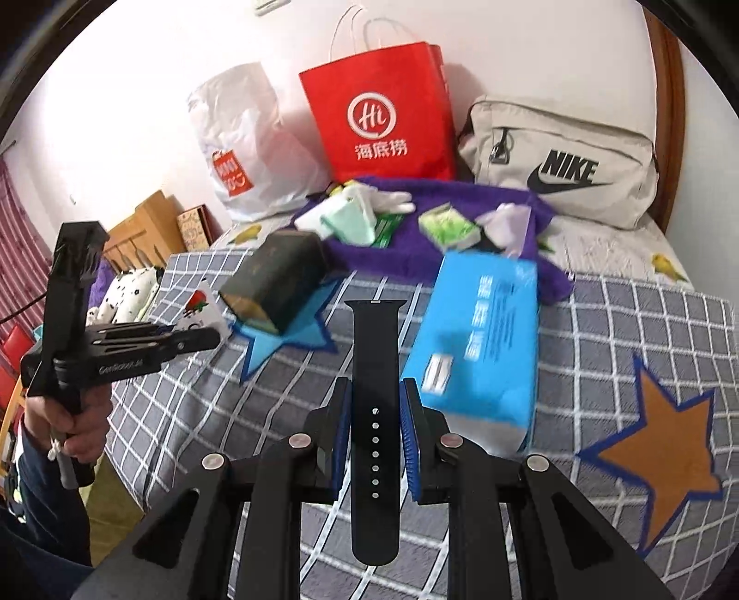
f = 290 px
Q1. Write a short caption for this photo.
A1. A gripper holds a black strap above a bed scattered with bags and boxes.

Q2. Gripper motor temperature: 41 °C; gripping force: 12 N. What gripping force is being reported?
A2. The reported gripping force is 12 N.

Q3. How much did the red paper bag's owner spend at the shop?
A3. I can't tell from a photo how much anyone spent.

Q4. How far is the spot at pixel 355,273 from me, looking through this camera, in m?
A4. around 0.348 metres

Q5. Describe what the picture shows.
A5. Seen from the gripper's camera, a black strap with a row of holes is held over a grey checked bedspread with star patterns, with boxes, a purple container and several bags further back and a hand holding another gripper at the left.

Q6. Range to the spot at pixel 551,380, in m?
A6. around 0.201 metres

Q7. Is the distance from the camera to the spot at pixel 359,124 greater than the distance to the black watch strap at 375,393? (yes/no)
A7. yes

